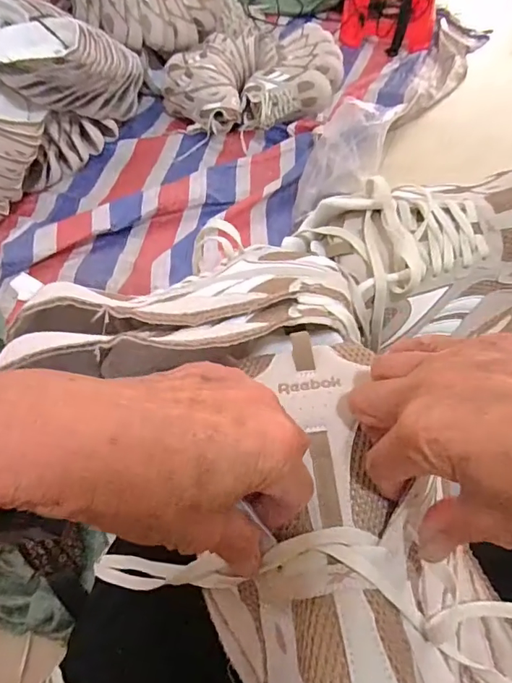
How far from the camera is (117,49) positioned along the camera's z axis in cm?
120.6

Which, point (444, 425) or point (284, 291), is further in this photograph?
point (284, 291)

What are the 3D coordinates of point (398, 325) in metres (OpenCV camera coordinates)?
(0.113, -0.012, 0.372)

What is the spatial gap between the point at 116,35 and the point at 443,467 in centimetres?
156.1

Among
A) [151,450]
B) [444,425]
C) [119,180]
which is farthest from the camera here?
[119,180]

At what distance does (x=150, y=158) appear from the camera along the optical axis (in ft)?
4.378

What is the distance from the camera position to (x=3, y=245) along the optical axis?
108.4 centimetres

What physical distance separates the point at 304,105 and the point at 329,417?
1232 mm

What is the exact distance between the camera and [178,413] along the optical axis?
0.167m

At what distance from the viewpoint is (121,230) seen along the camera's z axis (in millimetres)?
1147

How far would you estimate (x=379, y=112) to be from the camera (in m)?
1.099

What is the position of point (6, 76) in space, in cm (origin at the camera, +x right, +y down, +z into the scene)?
(-57.8, -61.3, 108.5)

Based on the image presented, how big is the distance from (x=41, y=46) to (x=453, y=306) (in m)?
1.205

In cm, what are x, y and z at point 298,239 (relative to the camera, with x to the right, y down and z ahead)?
(3.8, -9.1, 41.6)

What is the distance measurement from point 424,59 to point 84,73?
1146 millimetres

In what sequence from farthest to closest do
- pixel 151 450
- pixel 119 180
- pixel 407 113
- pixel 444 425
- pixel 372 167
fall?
pixel 407 113 > pixel 119 180 > pixel 372 167 > pixel 444 425 > pixel 151 450

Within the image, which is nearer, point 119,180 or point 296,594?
point 296,594

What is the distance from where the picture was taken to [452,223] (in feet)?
1.212

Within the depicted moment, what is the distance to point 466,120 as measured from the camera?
4.608 ft

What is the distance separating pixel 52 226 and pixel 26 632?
0.837 m

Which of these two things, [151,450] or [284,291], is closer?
[151,450]

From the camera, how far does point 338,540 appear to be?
0.741 ft

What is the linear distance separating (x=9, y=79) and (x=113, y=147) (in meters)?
0.307
